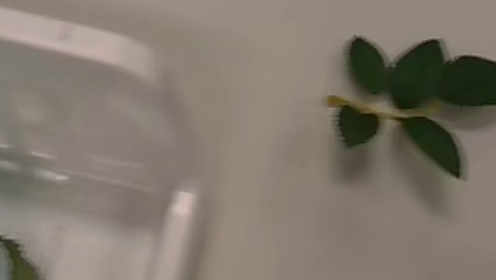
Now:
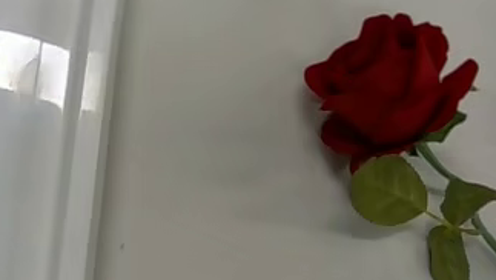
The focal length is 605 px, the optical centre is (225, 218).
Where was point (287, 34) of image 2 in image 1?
out of view
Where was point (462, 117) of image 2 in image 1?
out of view
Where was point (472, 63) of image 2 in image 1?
out of view
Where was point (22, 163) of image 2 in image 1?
out of view
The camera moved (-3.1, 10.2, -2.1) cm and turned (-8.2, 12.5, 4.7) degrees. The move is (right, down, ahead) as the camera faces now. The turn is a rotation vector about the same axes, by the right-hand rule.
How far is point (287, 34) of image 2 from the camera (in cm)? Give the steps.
Same point in image 1: out of view, so can't triangulate
Estimated depth: about 38.5 cm
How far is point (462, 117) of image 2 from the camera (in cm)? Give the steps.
Same point in image 1: out of view, so can't triangulate
Estimated depth: about 33.1 cm
